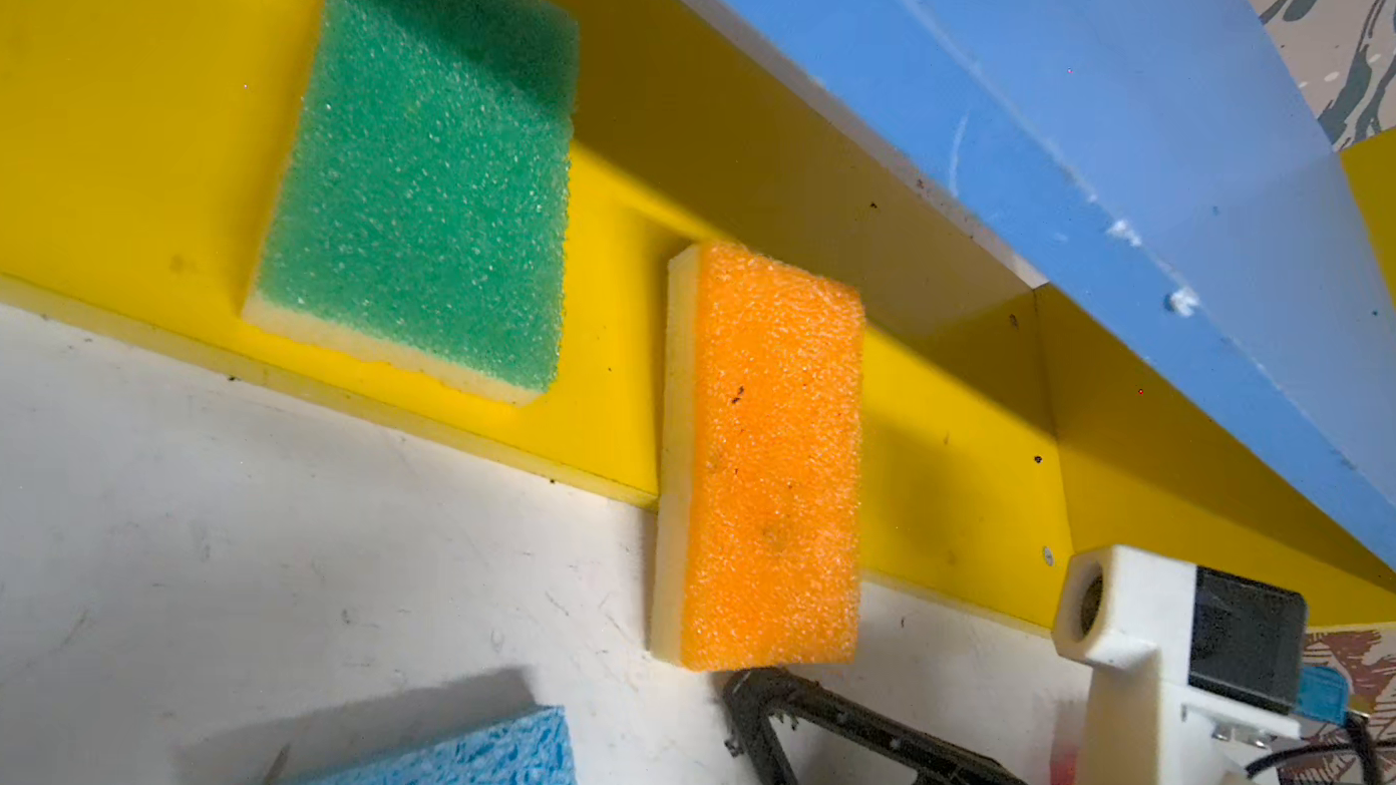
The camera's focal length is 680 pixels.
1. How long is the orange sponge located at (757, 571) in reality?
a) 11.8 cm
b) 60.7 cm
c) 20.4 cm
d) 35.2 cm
a
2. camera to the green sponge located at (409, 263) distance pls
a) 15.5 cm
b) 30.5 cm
a
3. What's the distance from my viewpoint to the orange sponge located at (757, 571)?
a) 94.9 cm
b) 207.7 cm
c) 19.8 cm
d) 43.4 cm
c
